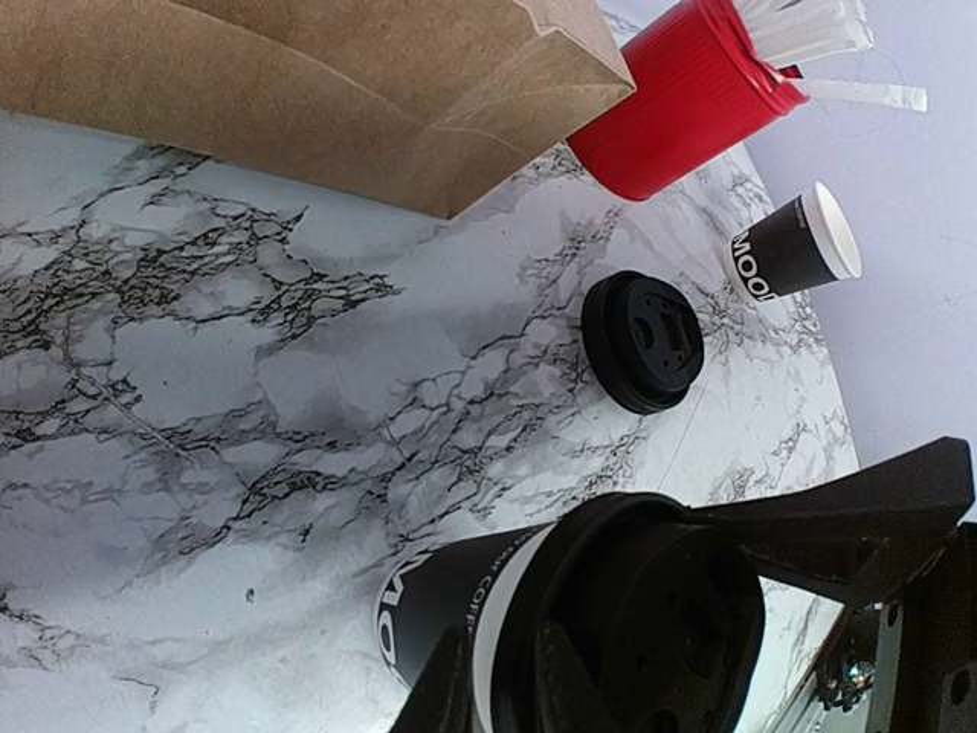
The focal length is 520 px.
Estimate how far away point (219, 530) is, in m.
0.160
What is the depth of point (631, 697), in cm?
9.0
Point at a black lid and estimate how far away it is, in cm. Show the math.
Position in the image: (643, 335)
Endpoints: (616, 273), (670, 407)
Apparent size = √((670 − 616)² + (407 − 273)²) = 144 px
Physical size ≈ 8.7 cm
Distance from the camera = focal length × physical size ÷ apparent size = 520 × 8.7 ÷ 144 = 31.4 cm
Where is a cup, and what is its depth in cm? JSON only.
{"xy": [802, 248], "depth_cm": 35.8}
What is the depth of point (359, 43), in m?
0.137
